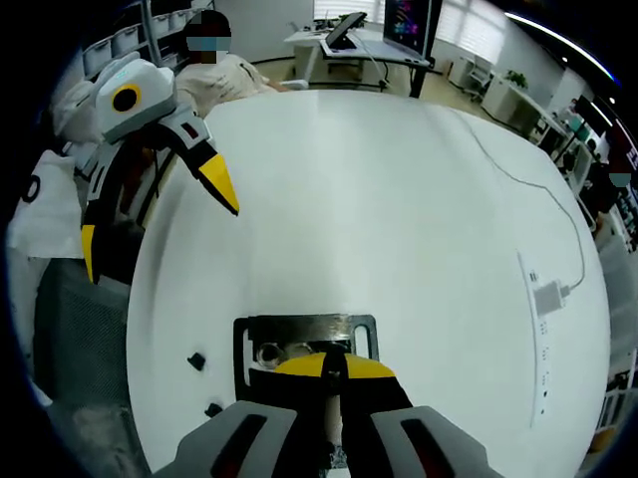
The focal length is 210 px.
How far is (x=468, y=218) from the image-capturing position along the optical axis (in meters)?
0.250

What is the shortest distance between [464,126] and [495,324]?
449mm

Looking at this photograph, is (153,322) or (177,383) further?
(153,322)

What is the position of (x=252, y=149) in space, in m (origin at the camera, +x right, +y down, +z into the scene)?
(-0.120, -0.166, 0.294)

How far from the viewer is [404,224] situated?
0.241 meters

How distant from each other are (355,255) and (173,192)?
292 millimetres

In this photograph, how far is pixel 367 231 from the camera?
235mm

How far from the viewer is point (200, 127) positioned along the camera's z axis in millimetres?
137

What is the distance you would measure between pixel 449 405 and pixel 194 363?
0.872ft

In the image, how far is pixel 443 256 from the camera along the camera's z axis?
0.225 metres

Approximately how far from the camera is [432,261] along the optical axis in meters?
0.222

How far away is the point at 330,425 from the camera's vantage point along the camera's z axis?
0.429 ft

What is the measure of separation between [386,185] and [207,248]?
23.9 cm

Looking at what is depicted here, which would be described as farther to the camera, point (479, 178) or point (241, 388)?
point (479, 178)

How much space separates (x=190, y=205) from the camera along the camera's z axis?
24.9 cm

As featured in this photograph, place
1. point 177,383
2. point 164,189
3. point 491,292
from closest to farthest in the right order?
point 177,383
point 491,292
point 164,189

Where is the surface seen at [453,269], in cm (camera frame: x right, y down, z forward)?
(14.7, 1.8, 21.9)

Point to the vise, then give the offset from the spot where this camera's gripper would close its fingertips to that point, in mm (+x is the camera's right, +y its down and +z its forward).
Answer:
[242, 339], offset (-85, 20, 54)
